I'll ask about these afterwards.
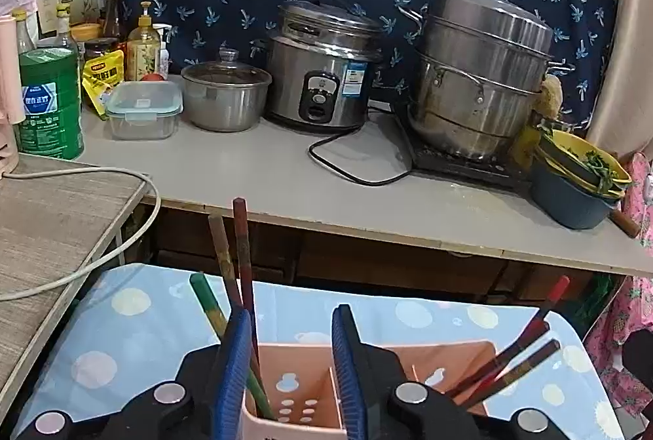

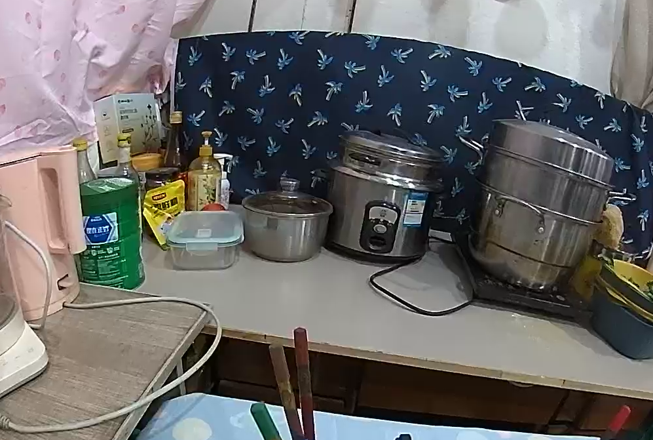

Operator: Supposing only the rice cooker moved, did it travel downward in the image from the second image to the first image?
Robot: no
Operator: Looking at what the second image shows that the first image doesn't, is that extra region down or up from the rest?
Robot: up
